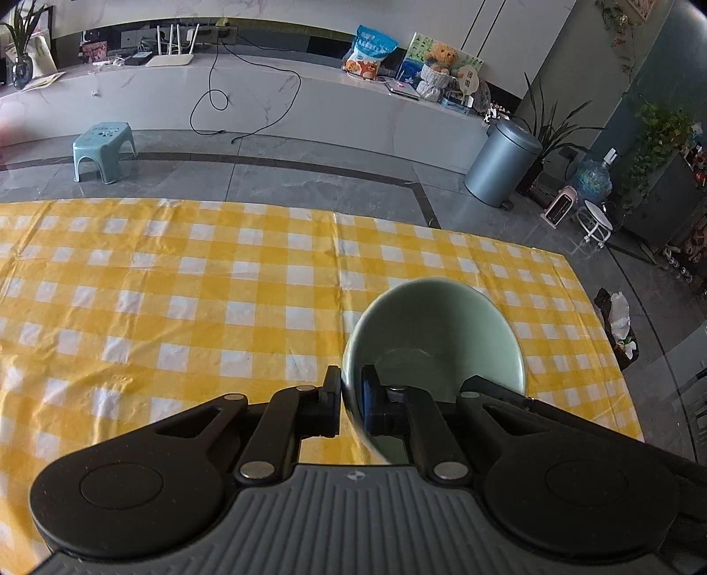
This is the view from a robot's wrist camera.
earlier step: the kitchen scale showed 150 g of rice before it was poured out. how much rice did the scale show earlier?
the scale showed 150 g of rice.
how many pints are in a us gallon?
8 pints
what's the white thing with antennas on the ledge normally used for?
providing wi-fi
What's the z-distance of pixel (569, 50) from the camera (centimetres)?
approximately 111.9 centimeters
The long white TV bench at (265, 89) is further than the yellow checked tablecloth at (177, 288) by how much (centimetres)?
approximately 75.8 centimeters
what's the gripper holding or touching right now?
a pale green bowl
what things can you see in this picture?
there's a checked tablecloth, a pale green bowl, a black gripper, a small stool, a router, a snack bag, a teddy bear, a bin and some plants.
